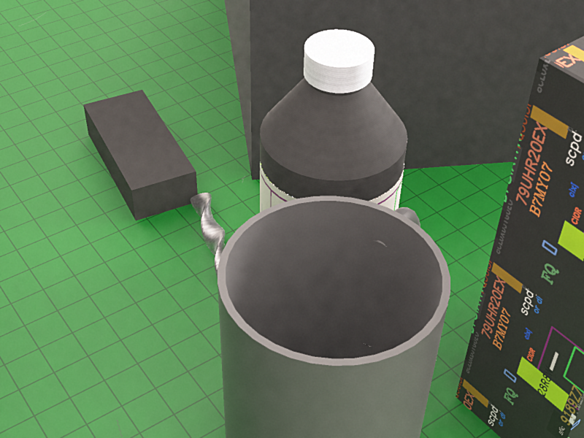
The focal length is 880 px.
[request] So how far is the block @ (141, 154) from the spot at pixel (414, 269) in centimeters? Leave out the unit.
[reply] 21.8
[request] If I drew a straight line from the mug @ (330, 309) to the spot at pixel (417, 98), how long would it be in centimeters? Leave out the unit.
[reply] 16.5
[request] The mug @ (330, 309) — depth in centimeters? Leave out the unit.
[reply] 41.5
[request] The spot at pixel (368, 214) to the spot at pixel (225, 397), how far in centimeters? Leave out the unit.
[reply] 9.8
